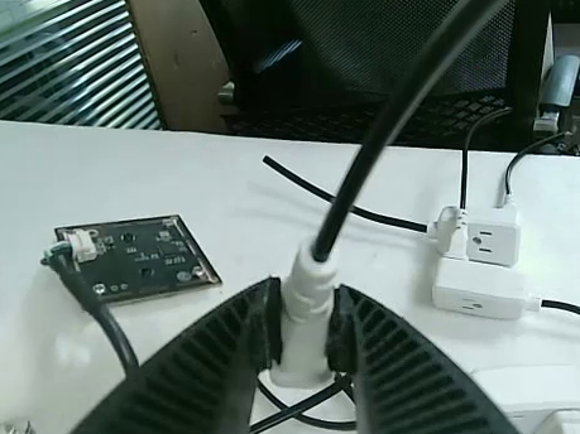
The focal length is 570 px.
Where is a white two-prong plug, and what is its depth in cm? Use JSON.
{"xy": [305, 314], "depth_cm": 12.8}
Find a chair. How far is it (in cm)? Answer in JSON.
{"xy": [358, 9], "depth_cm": 67.4}
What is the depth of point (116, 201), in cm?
44.6
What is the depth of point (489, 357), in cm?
29.0
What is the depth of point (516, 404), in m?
0.233
